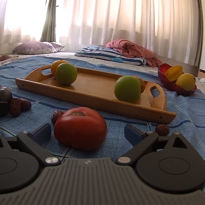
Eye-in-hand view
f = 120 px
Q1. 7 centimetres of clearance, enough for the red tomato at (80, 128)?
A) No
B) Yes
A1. B

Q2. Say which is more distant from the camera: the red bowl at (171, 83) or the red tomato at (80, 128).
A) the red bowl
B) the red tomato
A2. A

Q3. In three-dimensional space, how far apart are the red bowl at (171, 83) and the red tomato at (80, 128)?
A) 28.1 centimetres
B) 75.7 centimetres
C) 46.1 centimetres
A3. C

